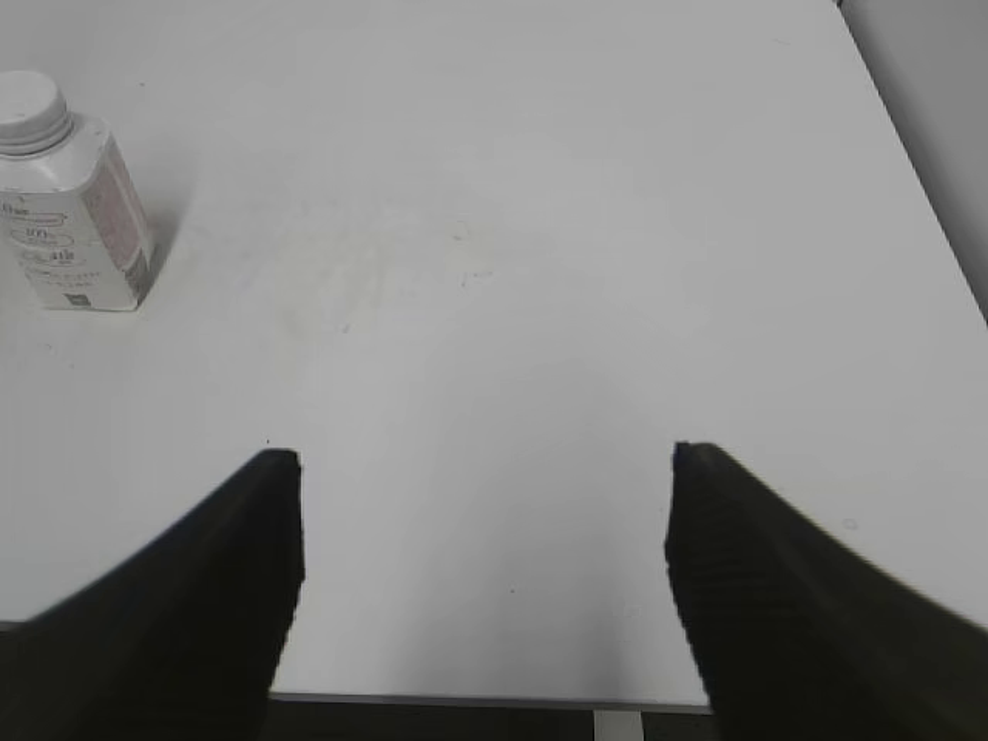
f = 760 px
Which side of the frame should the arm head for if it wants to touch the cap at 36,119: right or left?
left
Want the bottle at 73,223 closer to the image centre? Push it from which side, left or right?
left
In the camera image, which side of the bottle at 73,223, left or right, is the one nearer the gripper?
right
